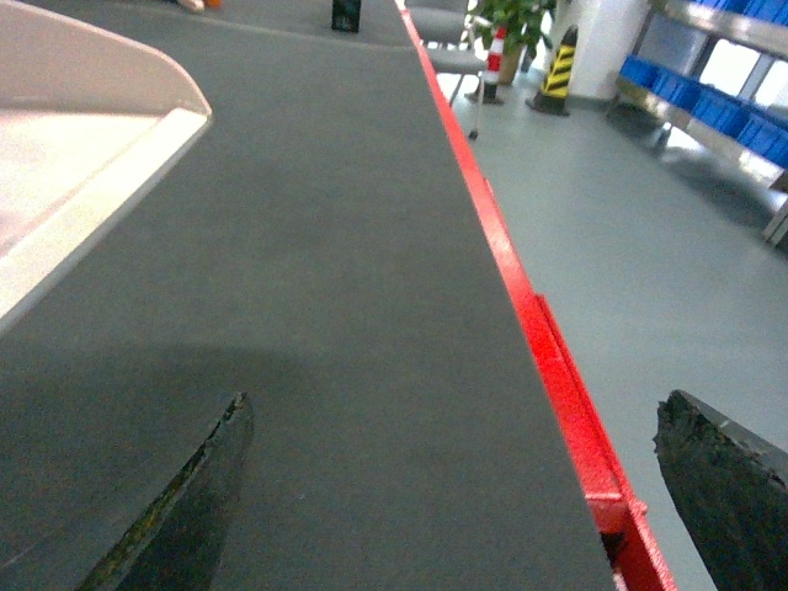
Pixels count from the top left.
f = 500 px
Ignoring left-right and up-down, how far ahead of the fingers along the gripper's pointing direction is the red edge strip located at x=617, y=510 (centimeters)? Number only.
14.2
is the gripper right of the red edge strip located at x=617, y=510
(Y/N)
N
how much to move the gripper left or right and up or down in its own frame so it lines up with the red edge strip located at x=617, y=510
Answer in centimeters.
13.3 to the right, 21.3 down
